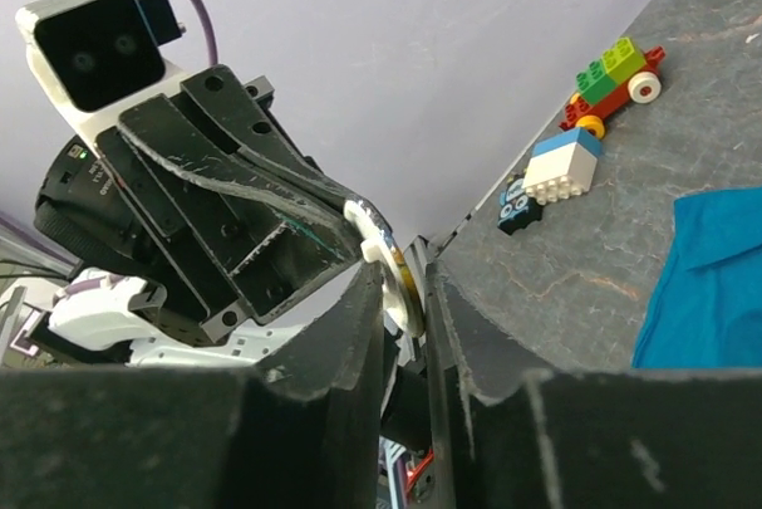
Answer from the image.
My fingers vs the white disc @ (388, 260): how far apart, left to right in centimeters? That's 0.5cm left.
